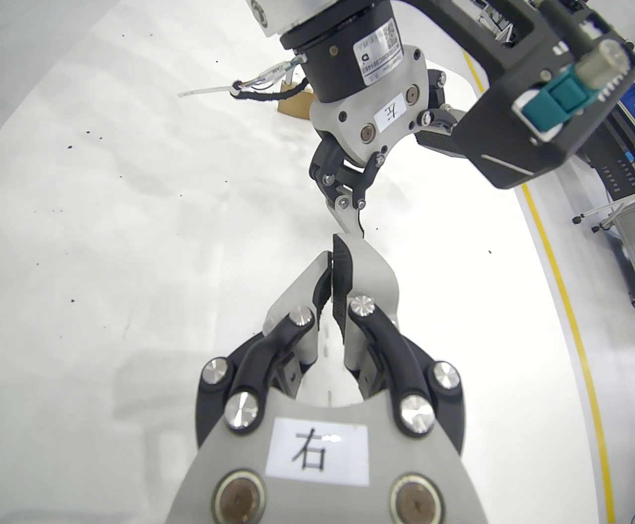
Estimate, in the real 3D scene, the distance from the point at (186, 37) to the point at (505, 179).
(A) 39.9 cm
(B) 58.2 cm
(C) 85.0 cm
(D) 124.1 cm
(A)
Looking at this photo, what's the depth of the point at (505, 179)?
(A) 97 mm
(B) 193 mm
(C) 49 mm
(A)
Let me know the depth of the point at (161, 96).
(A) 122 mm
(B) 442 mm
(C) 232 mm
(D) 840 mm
(C)
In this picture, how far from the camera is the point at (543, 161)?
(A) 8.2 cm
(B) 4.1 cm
(A)
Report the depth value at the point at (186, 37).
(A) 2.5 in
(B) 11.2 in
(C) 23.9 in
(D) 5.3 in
(B)
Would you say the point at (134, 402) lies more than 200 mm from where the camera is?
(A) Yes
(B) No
(B)
